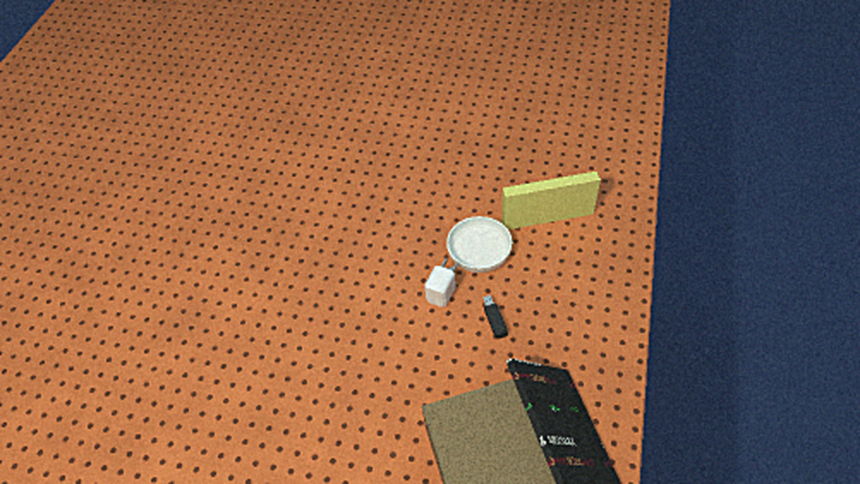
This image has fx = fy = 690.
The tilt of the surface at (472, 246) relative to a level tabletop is 0 deg.
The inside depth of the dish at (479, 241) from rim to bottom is 15 mm.
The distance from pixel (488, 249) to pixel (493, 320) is 96 mm.
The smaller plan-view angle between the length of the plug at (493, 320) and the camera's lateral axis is 74 deg.
